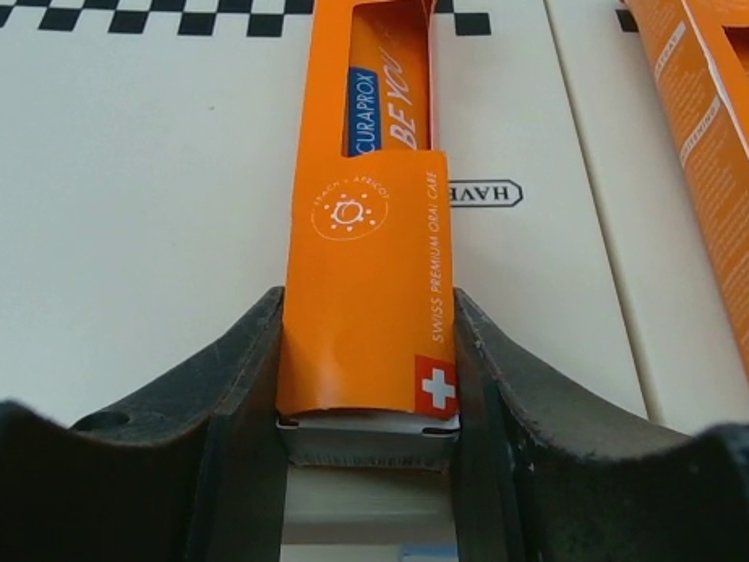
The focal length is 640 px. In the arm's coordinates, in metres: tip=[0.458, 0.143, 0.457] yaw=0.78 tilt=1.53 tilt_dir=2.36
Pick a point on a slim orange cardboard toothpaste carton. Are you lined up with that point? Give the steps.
Slim orange cardboard toothpaste carton: at (368, 198)
Spot straight below the gripper: (368, 300)
Error right in the image ≈ 0.000 m
Error up in the image ≈ 0.004 m
Image right, in the arm's axes = (cos(yaw), sin(yaw)) = (cos(0.78), sin(0.78)) = (0.711, 0.703)
Image up, in the arm's axes = (-sin(yaw), cos(yaw)) = (-0.703, 0.711)
Move = error right × image right + error up × image up = 0.000 × (0.711, 0.703) + 0.004 × (-0.703, 0.711) = (-0.003, 0.003) m
Goal = tip + move = (0.458, 0.143) + (-0.003, 0.003) = (0.455, 0.146) m
Distance to move = √((-0.003)² + 0.003²) = 0.004 m
Lined up (within 0.02 m)? 0.004 < 0.02, so yes
